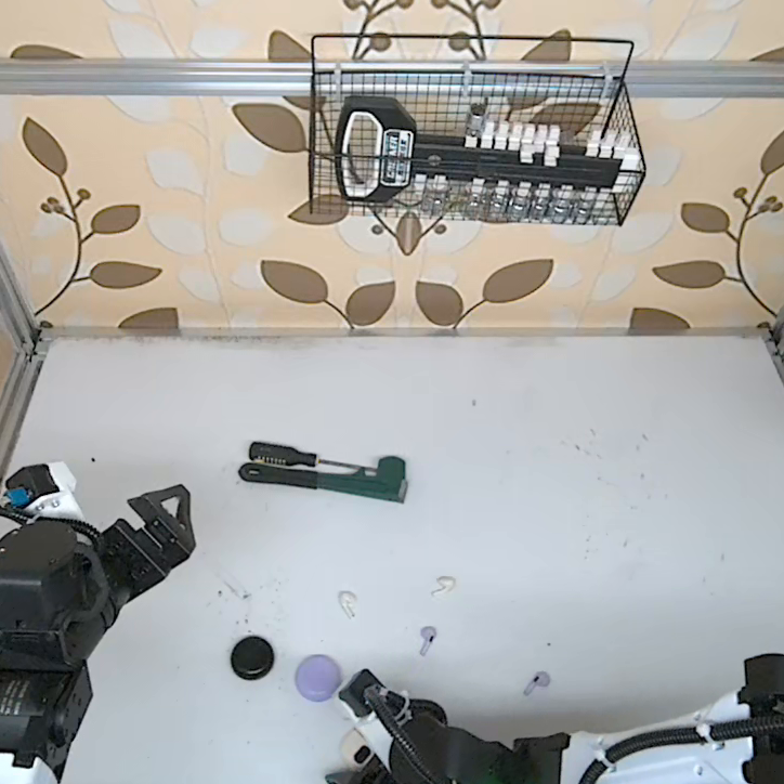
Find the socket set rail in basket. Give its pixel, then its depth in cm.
(495, 165), 84.6 cm
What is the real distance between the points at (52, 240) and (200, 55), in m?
0.367
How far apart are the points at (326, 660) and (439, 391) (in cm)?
41.1
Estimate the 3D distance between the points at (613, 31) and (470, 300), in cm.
42.8
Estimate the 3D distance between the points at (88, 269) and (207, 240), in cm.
19.3
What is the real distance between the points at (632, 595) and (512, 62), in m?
0.644
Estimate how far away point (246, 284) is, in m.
1.196
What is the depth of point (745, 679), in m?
0.497
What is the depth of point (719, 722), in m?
0.501
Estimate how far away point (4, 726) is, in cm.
52.5
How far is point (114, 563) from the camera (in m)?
0.669
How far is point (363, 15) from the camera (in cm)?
89.4
